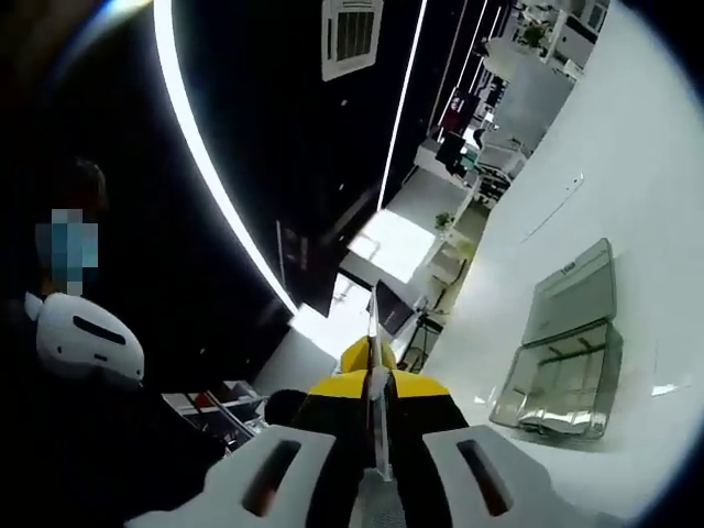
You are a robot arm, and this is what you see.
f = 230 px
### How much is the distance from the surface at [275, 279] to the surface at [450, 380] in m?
Roughly 3.03 meters

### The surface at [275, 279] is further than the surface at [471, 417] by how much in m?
Roughly 2.79 meters

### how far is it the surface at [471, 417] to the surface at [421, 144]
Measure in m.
Roughly 6.45 meters

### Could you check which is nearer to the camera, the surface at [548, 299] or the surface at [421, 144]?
The surface at [548, 299]

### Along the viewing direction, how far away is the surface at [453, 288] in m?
Roughly 4.50 meters

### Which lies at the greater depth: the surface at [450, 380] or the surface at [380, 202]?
The surface at [380, 202]

